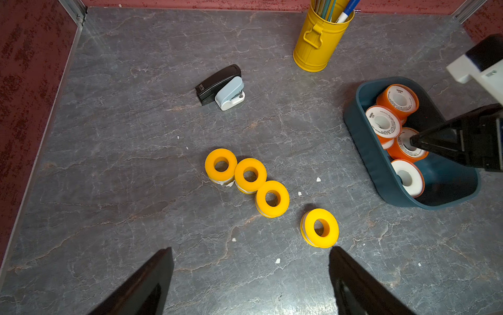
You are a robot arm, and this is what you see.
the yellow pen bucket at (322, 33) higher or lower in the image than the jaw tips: higher
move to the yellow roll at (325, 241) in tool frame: right 12.4 centimetres / down 15.7 centimetres / forward 13.5 centimetres
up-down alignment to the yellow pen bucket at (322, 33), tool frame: up 13.4 centimetres
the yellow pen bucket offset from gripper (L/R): right 14.8 centimetres
